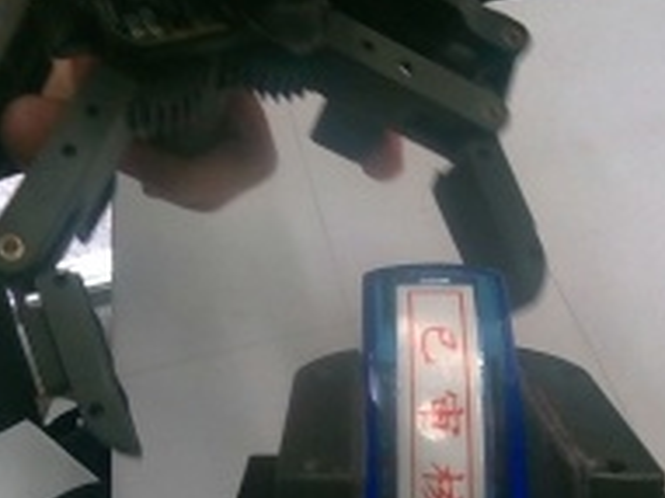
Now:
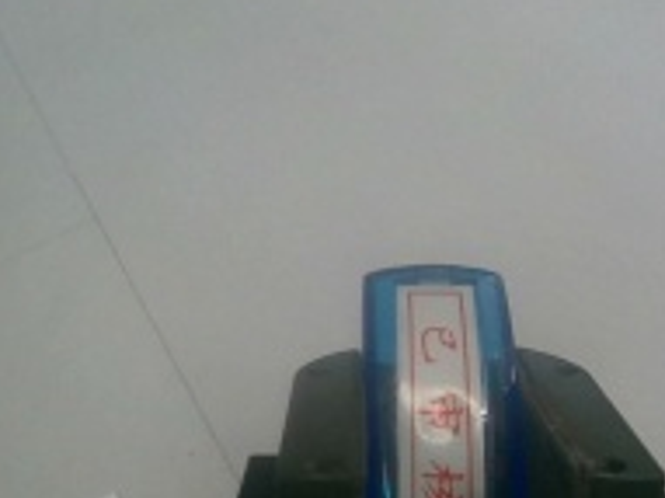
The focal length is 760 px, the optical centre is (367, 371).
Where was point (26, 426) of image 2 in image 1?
hidden
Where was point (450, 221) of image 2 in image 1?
out of view
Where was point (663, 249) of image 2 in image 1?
out of view
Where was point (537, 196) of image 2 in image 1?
out of view
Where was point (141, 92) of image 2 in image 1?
[585, 195]
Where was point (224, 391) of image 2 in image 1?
[649, 415]
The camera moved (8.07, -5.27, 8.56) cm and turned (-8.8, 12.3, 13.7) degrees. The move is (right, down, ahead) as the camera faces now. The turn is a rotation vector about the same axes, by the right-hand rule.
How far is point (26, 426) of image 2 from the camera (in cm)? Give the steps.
Same point in image 1: hidden, so can't triangulate
Depth ≈ 21.6 cm
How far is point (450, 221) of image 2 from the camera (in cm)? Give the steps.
Same point in image 1: out of view, so can't triangulate
Depth ≈ 24.1 cm
